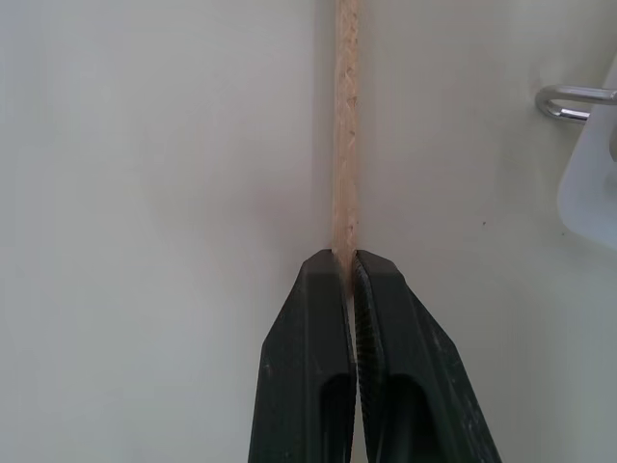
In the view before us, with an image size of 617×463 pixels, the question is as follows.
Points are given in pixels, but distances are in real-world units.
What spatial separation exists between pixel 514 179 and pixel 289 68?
0.219 ft

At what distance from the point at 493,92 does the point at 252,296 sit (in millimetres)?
84

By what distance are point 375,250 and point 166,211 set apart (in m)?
0.056

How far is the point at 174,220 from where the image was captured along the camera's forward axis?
0.100 m

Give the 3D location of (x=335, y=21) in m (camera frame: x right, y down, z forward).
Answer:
(0.007, -0.053, 0.093)

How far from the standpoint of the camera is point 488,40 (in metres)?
0.098

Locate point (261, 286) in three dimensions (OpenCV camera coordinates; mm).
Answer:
(-12, 14, 102)

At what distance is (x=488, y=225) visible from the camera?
0.342 feet

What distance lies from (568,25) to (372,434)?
0.110 metres

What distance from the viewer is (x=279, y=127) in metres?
0.096

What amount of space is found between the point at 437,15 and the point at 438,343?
8.0 cm

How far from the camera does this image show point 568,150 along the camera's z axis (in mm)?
103

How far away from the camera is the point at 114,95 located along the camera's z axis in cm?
9.5

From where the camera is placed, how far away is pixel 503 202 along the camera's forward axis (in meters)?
0.104

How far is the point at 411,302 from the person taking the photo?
2.83 inches

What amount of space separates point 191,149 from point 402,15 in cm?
6.2

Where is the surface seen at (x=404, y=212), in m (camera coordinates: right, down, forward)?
(0.025, -0.006, 0.100)

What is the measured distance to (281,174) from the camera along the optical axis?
98 mm
